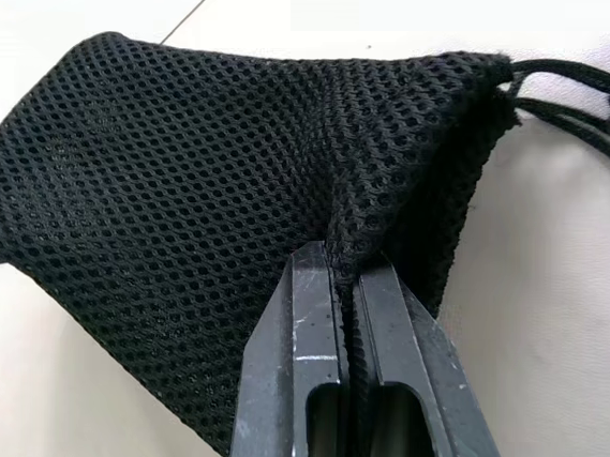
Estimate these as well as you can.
From the lens, the spot at (x=432, y=124) is about seven centimetres away.
From the lens, the spot at (x=534, y=147) is about ten centimetres away.
From the lens, the spot at (x=283, y=286) is about seven centimetres away.
